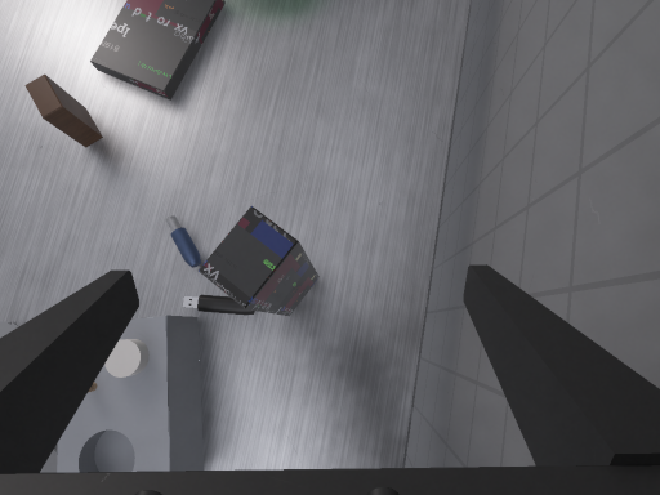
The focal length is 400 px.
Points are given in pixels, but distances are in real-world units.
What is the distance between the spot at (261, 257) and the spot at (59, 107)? 22.9 centimetres.
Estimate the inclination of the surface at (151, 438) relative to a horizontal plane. 0 deg.
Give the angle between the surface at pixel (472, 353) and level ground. 90 deg.
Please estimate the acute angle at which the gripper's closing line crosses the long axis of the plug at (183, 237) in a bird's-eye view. 59 deg.
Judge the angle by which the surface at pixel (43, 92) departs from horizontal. 0 deg.
